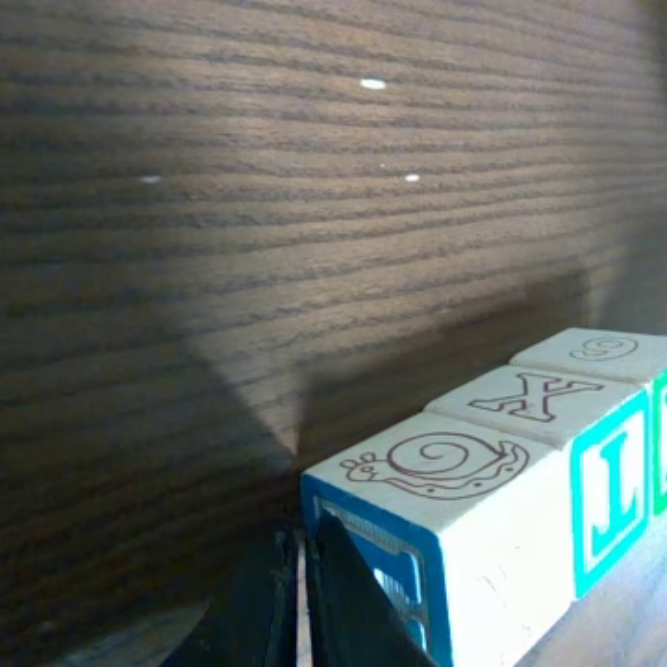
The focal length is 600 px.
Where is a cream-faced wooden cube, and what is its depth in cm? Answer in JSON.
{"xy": [443, 491], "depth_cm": 8.5}
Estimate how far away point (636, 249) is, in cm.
16.8
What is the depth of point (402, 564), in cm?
8.2
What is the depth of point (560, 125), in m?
0.14
